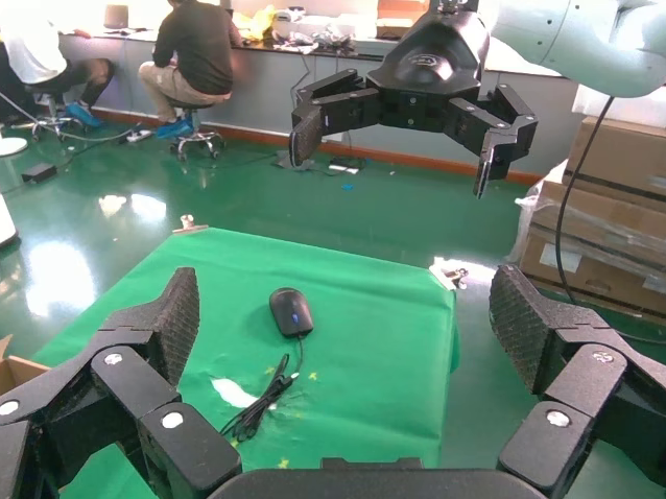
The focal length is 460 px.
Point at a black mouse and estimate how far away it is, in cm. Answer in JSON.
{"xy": [289, 307], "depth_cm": 72.8}
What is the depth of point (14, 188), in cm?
263.7
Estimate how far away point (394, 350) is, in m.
0.702
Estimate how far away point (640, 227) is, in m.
1.648
